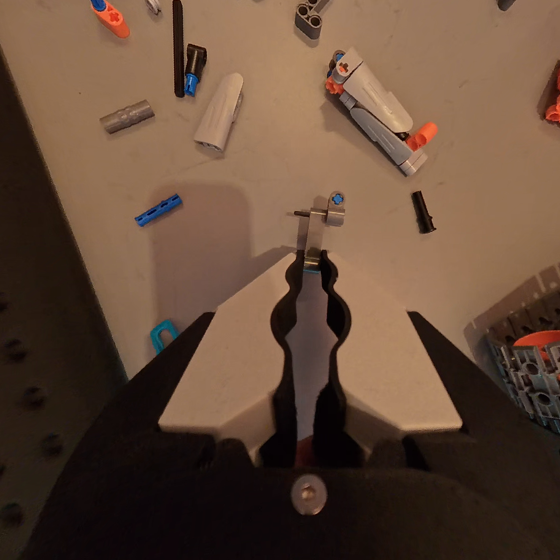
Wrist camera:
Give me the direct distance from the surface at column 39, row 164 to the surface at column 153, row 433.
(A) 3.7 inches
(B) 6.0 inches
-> (B)
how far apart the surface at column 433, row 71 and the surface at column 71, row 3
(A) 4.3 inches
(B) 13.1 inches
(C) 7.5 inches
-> (C)
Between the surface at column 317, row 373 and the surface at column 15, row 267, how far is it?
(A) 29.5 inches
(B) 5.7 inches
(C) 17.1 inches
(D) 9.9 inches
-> (B)
